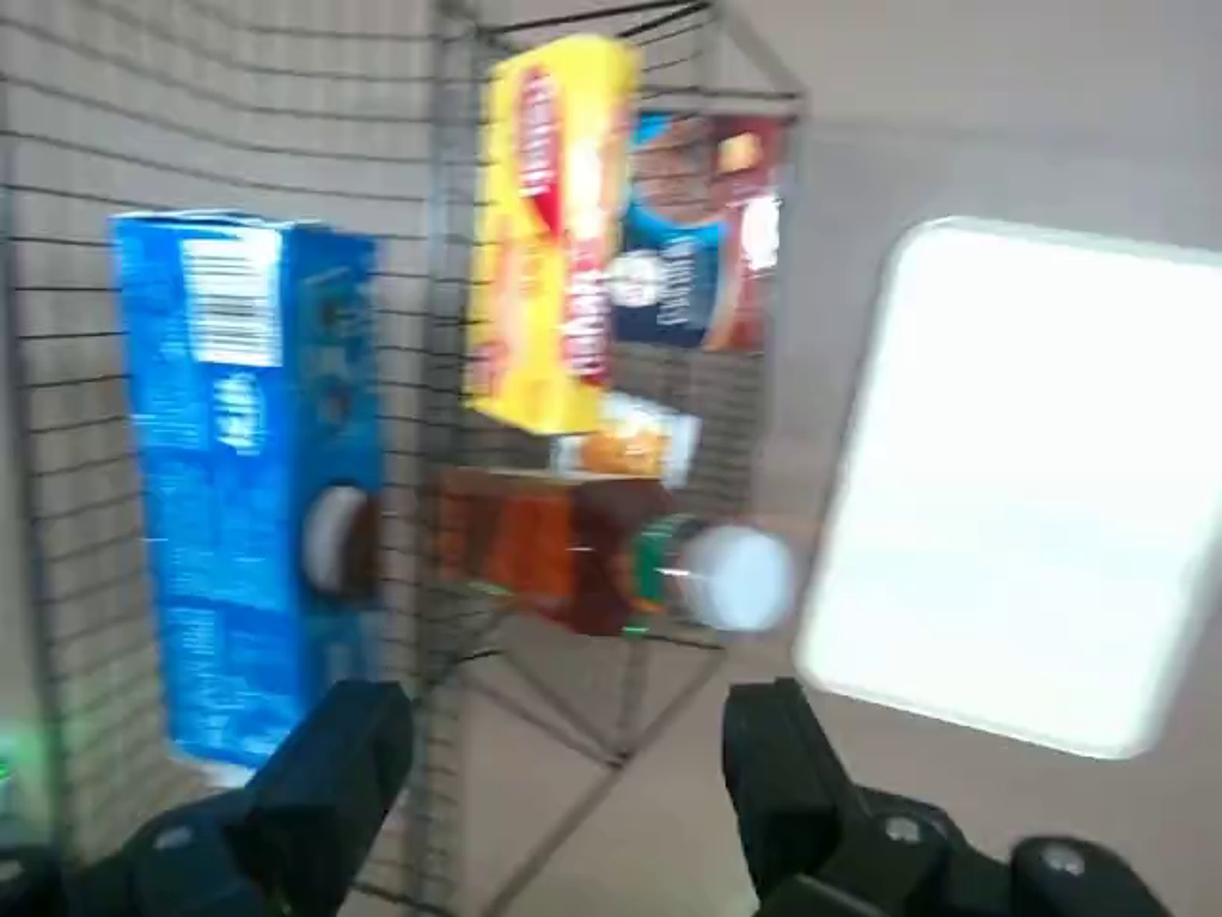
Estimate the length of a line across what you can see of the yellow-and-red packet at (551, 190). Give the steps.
Actual size ~ 20.0 cm
Opposite edges: (530, 431), (565, 39)
Size in pixels = sqrt((565 - 530)**2 + (431 - 39)**2) = 394 px
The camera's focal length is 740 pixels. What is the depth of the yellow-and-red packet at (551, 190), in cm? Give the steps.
Distance from the camera = focal length * actual size / size in pixels = 740 * 20.0 / 394 = 37.6 cm
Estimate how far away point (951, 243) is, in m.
0.52
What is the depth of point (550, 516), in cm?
34.0
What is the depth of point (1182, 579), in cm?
53.3
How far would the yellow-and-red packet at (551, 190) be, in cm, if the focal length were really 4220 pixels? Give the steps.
Distance from the camera = focal length * actual size / size in pixels = 4220 * 20.0 / 394 = 214.2 cm
